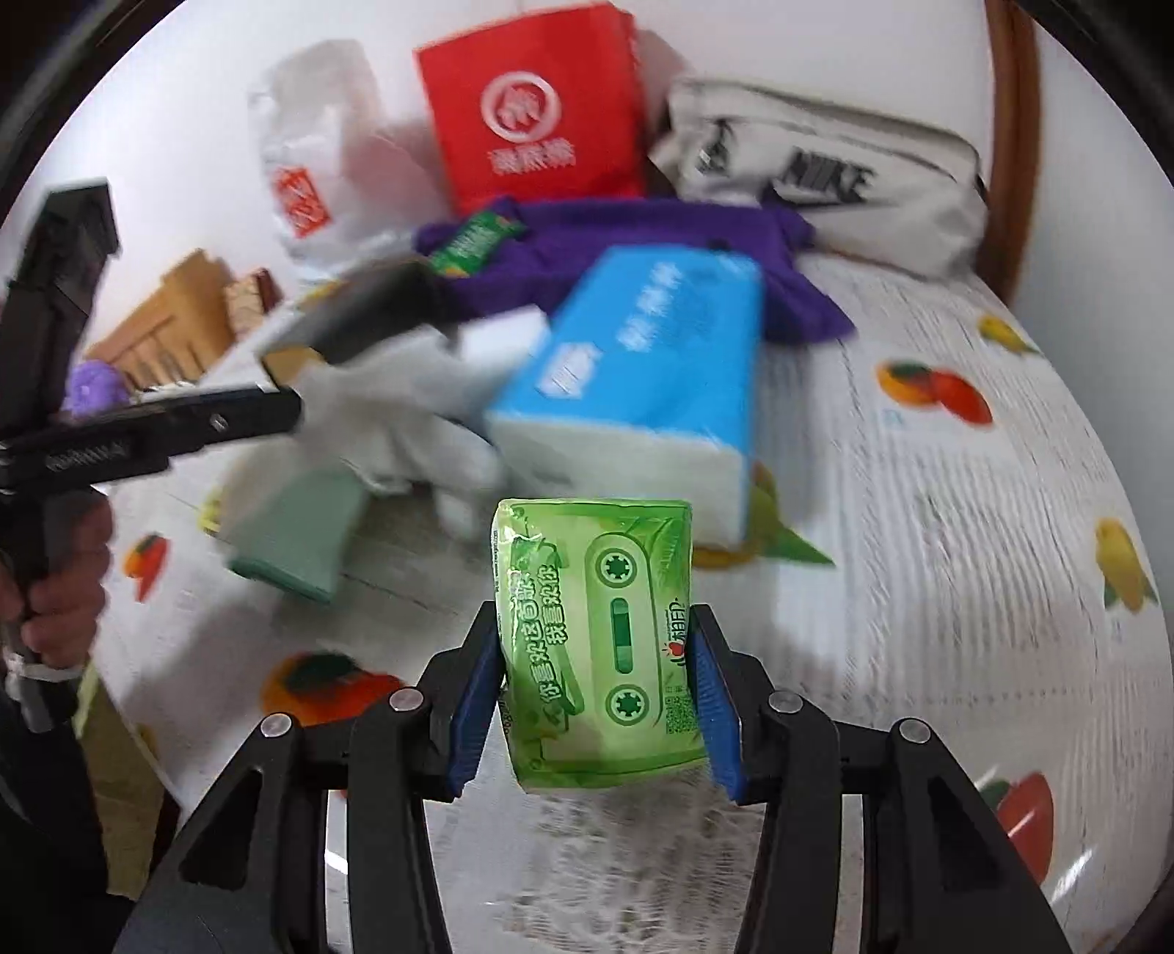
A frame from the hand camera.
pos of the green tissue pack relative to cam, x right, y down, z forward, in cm (-0.2, 1.9, 10.6)
